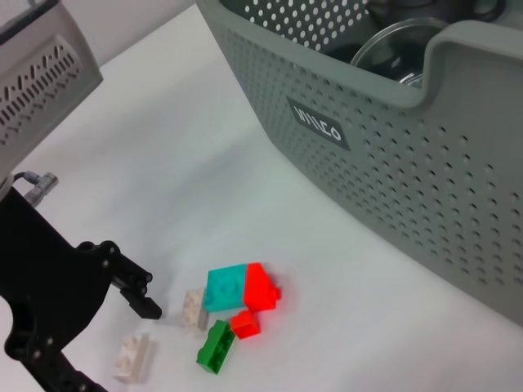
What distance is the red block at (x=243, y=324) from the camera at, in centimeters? 32.2 centimeters
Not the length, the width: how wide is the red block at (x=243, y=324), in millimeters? 17 millimeters
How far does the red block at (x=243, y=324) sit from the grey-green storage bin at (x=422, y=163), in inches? 6.4 inches
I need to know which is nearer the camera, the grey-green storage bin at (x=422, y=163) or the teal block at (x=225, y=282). The grey-green storage bin
